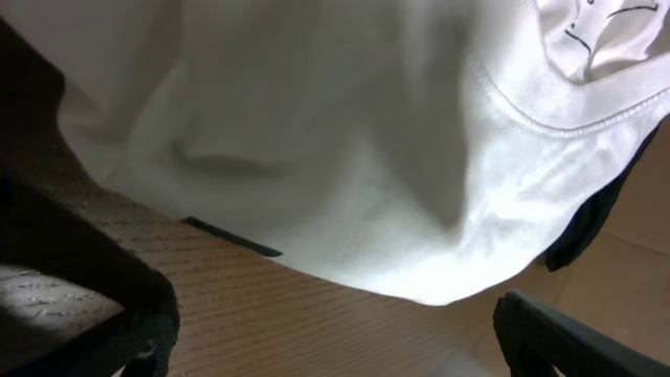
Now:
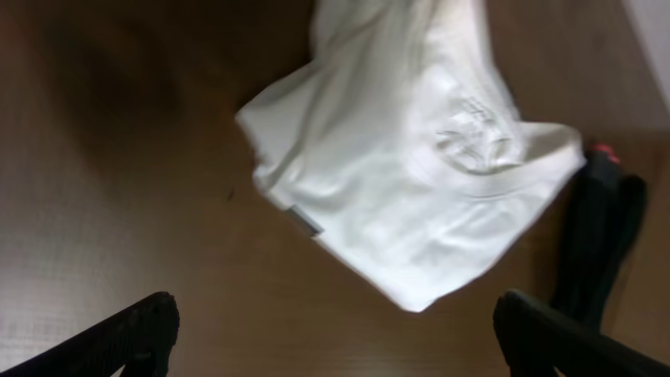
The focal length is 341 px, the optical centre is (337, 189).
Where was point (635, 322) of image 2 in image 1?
[616, 223]
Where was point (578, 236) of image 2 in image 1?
hidden
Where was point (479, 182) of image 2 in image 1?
[580, 101]
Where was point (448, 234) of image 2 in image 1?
[517, 201]
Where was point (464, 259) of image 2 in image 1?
[531, 236]
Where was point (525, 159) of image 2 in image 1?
[653, 50]
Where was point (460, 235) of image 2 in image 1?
[533, 199]
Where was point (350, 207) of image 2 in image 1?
[340, 187]
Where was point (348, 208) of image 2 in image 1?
[335, 190]
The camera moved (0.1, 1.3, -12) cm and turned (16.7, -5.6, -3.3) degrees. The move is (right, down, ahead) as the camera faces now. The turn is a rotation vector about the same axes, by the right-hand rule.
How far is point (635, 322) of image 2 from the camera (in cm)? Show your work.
Same point in image 1: (616, 223)
Lens distortion: small
With the camera's turn undone = (616, 223) rotated by (-16.7, 5.6, 3.3) degrees = (700, 360)
Disparity in x = 700 − 635 = 65 px
Pixels from centre = 700 − 337 = 363 px
Depth = (focal length × move right − pixels from centre × move ahead) / disparity = (341 × 0.1 − 363 × (-12)) / 65 = (34.1 − (-4356)) / 65 = 4390.1 / 65 = 67.5 cm
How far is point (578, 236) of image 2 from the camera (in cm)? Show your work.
Same point in image 1: hidden, so can't triangulate
Depth ≈ 44.9 cm
